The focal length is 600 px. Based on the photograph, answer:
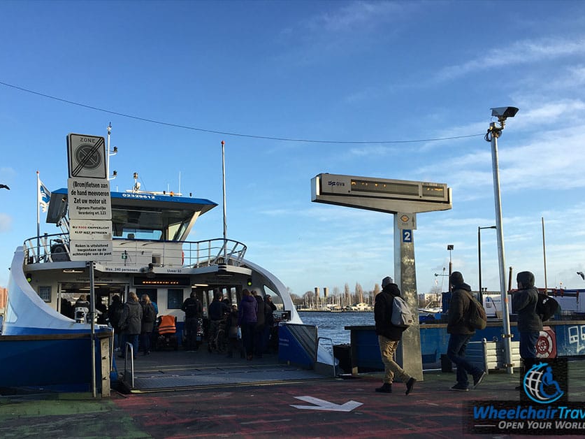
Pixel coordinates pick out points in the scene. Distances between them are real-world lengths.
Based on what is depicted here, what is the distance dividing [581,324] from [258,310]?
22.9ft

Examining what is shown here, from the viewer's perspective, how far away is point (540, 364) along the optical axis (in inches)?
313

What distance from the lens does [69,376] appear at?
8.94 meters

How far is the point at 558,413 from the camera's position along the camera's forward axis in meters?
6.65

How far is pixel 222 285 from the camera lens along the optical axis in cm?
1833

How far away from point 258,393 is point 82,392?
8.42 feet

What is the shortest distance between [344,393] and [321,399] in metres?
0.62

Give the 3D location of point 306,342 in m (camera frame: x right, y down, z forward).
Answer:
(0.26, 2.34, 11.37)

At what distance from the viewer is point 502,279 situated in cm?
1137

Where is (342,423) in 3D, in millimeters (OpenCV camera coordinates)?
(532, 2168, 6367)

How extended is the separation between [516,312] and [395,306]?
1670mm

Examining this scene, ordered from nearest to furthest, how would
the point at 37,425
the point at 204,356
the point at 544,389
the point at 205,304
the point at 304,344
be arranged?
the point at 37,425, the point at 544,389, the point at 304,344, the point at 204,356, the point at 205,304

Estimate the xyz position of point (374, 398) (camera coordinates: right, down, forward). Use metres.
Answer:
(1.10, 2.40, 8.08)

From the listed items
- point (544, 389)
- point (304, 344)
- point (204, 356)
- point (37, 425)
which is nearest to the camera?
point (37, 425)

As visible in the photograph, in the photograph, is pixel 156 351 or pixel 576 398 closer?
pixel 576 398

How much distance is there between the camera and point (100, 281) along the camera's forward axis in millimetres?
16418

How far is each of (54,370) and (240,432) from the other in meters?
4.17

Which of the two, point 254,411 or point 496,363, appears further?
point 496,363

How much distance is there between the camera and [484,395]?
8.11 m

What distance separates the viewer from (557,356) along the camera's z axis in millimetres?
12383

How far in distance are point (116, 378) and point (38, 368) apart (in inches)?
45.6

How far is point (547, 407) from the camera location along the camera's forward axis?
6987 mm

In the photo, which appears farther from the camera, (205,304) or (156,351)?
(205,304)
